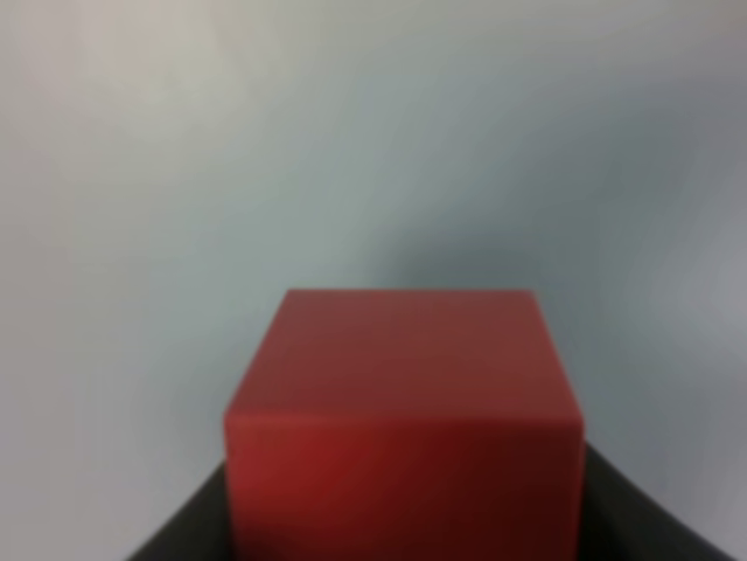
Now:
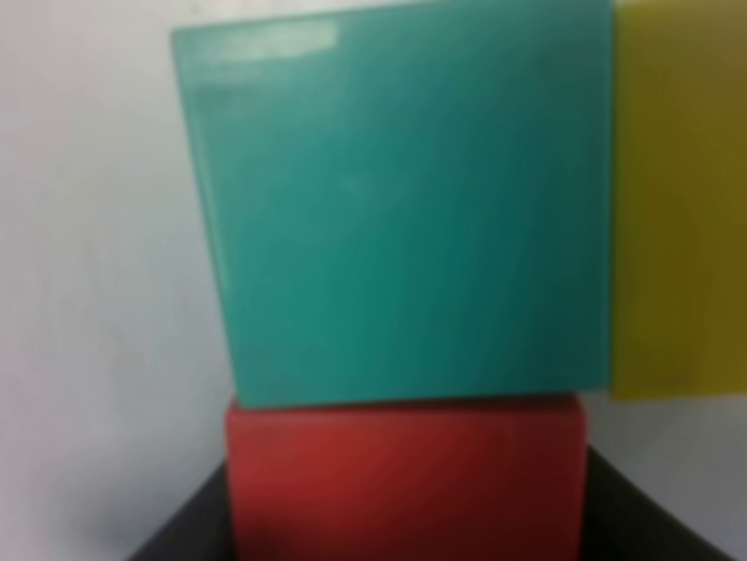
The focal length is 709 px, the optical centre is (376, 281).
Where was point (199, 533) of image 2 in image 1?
on the gripper
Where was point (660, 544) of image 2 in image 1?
on the gripper
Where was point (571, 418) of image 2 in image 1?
moved
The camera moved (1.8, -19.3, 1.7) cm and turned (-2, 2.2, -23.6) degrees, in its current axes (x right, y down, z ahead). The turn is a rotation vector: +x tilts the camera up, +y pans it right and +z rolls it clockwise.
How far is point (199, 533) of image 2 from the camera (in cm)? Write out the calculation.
Same point in image 1: it moves with the camera, so can't triangulate
Estimated depth ≈ 10.1 cm
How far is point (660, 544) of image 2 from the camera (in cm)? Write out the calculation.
Same point in image 1: it moves with the camera, so can't triangulate
Estimated depth ≈ 9.9 cm
